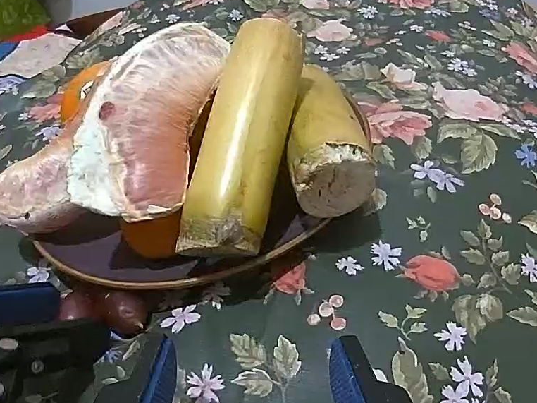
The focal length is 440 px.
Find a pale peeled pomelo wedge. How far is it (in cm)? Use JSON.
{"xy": [130, 158], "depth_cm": 17.0}
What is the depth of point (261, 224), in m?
0.161
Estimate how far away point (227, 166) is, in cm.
15.9
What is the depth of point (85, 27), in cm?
89.4
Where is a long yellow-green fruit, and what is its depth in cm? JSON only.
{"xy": [225, 216], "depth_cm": 15.2}
